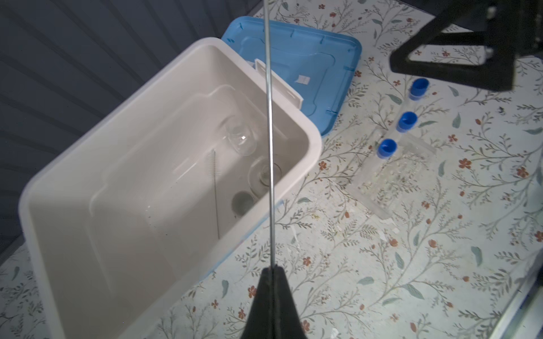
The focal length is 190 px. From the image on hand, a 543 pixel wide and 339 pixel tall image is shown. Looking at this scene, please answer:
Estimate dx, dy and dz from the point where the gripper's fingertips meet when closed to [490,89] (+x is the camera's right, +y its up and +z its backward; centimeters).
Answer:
(14.8, 10.2, -3.4)

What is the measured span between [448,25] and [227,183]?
35.2 centimetres

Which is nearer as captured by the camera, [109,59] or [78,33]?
[78,33]

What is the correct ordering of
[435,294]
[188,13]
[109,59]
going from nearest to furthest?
[435,294] → [109,59] → [188,13]

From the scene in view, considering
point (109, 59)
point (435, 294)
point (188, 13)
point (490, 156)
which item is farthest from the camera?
point (188, 13)

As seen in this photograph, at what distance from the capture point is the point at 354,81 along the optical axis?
405 millimetres

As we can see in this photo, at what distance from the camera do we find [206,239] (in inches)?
14.22

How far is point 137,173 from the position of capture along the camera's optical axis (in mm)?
330

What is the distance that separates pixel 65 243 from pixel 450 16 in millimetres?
437

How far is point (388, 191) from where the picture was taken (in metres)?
0.333

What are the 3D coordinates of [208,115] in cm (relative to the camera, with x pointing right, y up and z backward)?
(-11.6, 9.4, -34.9)

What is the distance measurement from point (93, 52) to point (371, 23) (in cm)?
58.6

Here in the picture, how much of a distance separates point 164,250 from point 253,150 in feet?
0.820

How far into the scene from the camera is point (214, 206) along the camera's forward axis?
1.236 ft

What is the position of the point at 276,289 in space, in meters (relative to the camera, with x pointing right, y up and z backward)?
(0.002, -0.045, -0.076)

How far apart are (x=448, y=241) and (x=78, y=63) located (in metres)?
0.702

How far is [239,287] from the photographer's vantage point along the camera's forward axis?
32.8 cm

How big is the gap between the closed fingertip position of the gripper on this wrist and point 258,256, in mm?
261

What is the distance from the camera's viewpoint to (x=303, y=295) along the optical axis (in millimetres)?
310

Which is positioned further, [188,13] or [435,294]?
[188,13]

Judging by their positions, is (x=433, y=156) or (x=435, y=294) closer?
(x=435, y=294)

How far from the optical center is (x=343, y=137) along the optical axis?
375 mm

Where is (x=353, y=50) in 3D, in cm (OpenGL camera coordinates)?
(18.2, 24.8, -42.2)

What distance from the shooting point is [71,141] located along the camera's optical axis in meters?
0.417

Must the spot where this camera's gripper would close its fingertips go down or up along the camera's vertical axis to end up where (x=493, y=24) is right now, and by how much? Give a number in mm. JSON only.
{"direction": "up", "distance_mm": 137}

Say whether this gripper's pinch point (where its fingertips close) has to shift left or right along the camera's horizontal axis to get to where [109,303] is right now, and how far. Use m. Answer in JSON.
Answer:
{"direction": "left", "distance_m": 0.196}

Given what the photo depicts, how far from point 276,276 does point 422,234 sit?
1.093ft
